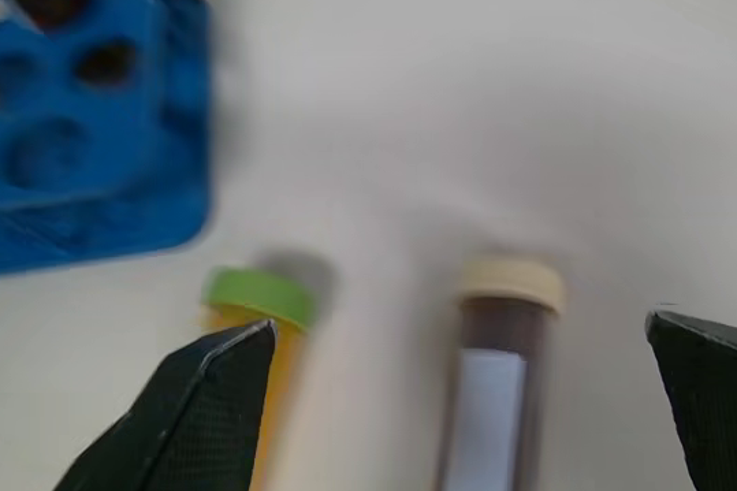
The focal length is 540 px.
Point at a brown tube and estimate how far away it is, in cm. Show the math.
Location: (486, 450)
Endpoints: (445, 432), (537, 443)
Size in pixels = √((537 - 445)² + (443 - 432)²) = 93 px
Real size ≈ 2.5 cm
Depth = focal length · real size / size in pixels = 540 · 2.5 / 93 = 14.5 cm
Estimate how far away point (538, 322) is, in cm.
15.7
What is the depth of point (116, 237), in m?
0.195
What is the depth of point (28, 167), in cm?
17.0
